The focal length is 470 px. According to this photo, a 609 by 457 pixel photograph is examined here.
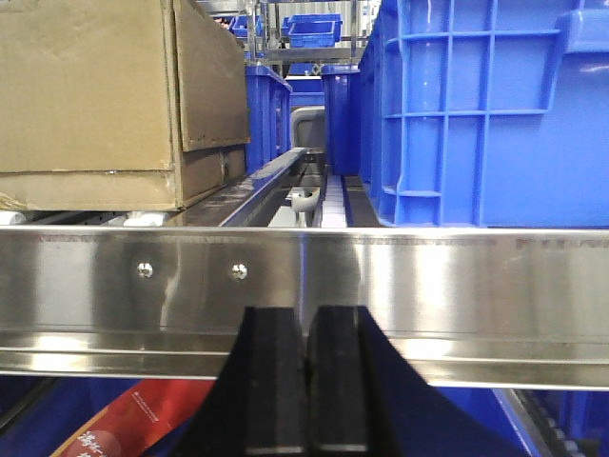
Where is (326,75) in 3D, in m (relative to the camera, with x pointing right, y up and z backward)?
(0.036, 0.217, -0.751)

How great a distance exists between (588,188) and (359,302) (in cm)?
17.8

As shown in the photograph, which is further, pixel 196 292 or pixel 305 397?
pixel 196 292

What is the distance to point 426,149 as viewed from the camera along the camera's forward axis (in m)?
0.325

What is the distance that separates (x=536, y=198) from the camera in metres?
0.321

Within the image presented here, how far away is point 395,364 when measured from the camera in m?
0.090

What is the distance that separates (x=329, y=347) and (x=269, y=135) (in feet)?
2.425

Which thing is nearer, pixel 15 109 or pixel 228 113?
pixel 15 109

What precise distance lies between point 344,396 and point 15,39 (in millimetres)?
469

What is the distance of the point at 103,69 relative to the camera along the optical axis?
42.1cm

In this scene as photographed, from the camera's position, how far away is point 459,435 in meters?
0.069

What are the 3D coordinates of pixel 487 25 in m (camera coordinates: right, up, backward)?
(0.113, 0.116, -0.295)

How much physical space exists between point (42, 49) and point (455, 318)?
1.335 ft

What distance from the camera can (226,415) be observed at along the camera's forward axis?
3.09 inches

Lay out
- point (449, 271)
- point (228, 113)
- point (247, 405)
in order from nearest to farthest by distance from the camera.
point (247, 405), point (449, 271), point (228, 113)

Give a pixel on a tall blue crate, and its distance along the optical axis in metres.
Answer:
(485, 105), 0.305 metres

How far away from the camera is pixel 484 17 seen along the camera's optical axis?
0.295 metres

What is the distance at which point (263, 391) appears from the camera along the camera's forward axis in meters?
0.085

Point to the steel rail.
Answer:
(304,286)
